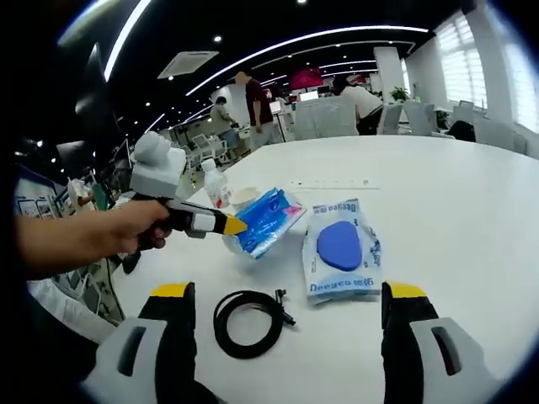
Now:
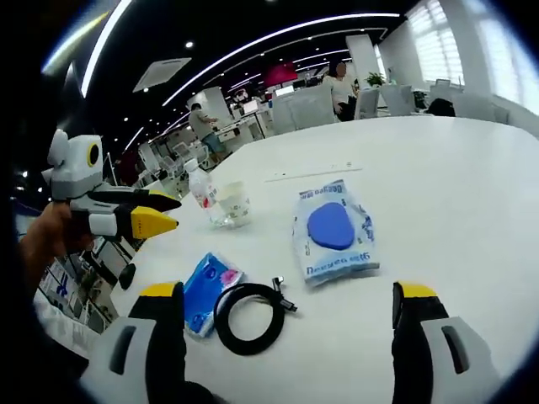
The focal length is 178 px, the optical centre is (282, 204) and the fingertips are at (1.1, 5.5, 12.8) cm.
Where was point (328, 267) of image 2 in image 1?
[331, 287]
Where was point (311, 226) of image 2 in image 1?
[320, 243]
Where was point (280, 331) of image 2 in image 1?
[276, 340]
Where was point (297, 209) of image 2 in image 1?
[309, 224]
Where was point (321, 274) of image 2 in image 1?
[323, 294]
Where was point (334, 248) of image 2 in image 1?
[340, 269]
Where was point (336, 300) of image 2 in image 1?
[336, 319]
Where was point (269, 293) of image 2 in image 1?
[270, 303]
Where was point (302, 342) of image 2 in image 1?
[298, 352]
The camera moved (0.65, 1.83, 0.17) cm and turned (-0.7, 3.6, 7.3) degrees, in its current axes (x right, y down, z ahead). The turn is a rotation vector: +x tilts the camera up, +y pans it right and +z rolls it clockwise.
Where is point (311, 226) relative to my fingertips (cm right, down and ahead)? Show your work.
Match in image 1: (320, 243)
Lens distortion: small
Without the rotation = (320, 243) rotated by (0.7, -3.6, -7.3) degrees = (313, 236)
Parallax in y = 236 - 226 = 10 px
Pixels from centre = 236 - 204 = 32 px
Depth = (focal length * move down - pixels from centre * move ahead) / parallax = (178 * 1.83 - 32 * 0.17) / 10 = (325.74 - 5.44) / 10 = 320.3 / 10 = 32.0 cm
Right of the camera = (x - centre x) * depth / focal length = (311 - 282) * 32.0 / 178 = 5.2 cm
Down from the camera = (y - centre y) * depth / focal length = (226 - 204) * 32.0 / 178 = 4.0 cm
Offset = (right, down, depth) - fingertips = (5.2, 4.0, 32.0) - (1.1, 5.5, 12.8) = (4.1, -1.5, 19.2) cm
If I closed now, would that point be between the fingertips? no
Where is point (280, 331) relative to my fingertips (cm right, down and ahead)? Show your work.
Match in image 1: (276, 340)
Lens distortion: too large to triangulate
Estimated depth ≈ 19.3 cm
Right of the camera ≈ -0.3 cm
Down from the camera ≈ 16.8 cm
Offset = (right, down, depth) - fingertips = (-0.3, 16.8, 19.3) - (1.1, 5.5, 12.8) = (-1.4, 11.3, 6.5) cm
If I closed now, would that point be between the fingertips? no
